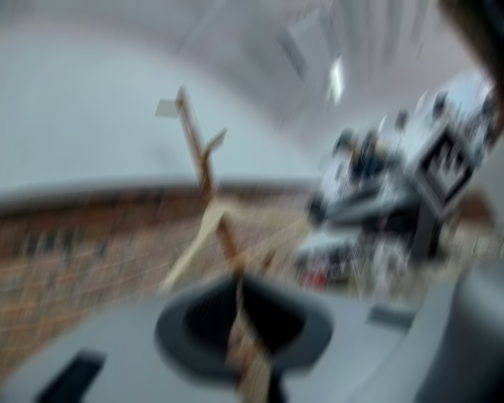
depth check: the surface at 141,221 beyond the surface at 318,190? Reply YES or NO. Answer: NO
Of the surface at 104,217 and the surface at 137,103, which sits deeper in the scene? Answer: surface at 137,103
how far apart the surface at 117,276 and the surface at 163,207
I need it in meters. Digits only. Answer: 0.325
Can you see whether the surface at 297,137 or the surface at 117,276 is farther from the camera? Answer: surface at 297,137
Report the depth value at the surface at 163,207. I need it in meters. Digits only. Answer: 0.546
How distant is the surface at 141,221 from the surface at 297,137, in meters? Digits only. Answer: 4.510
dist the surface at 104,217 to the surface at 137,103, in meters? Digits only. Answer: 0.528
